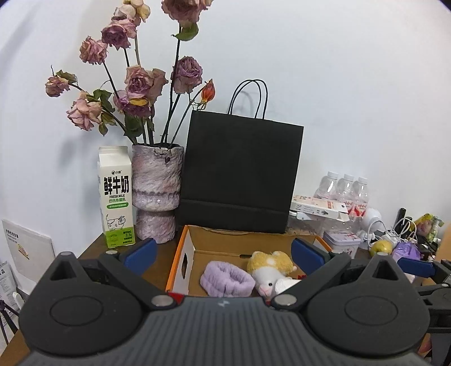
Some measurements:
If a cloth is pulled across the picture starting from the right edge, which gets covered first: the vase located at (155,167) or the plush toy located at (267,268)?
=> the plush toy
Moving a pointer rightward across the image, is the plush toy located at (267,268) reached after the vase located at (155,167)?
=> yes
